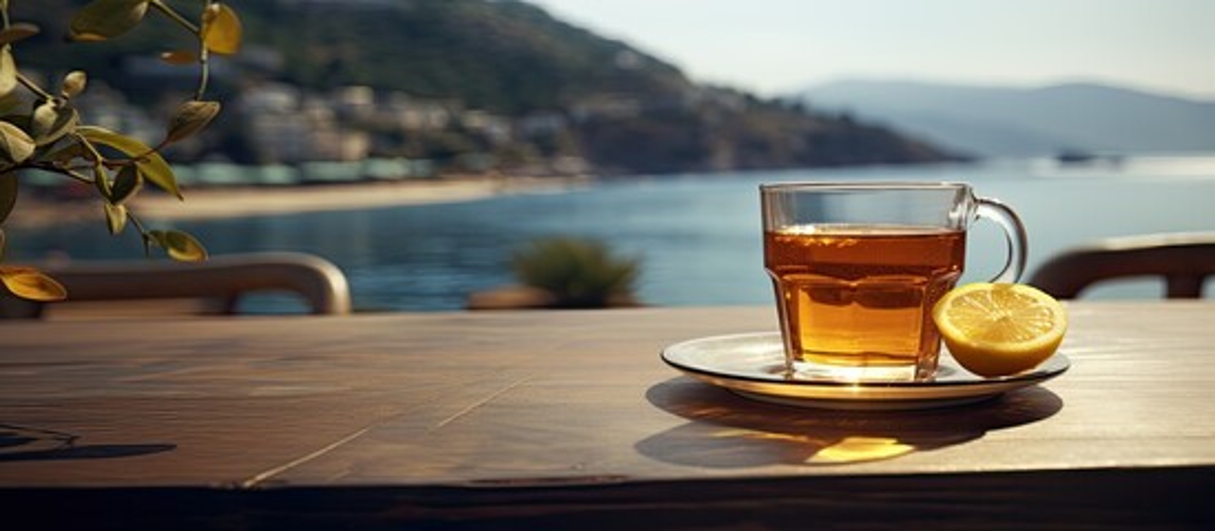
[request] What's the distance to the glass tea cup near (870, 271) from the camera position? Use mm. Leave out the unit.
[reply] 762
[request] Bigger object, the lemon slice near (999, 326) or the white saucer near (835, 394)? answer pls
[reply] white saucer
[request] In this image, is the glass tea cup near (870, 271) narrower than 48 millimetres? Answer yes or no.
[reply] no
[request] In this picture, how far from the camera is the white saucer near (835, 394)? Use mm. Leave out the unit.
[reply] 660
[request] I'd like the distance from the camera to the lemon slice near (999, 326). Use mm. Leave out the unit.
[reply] 719
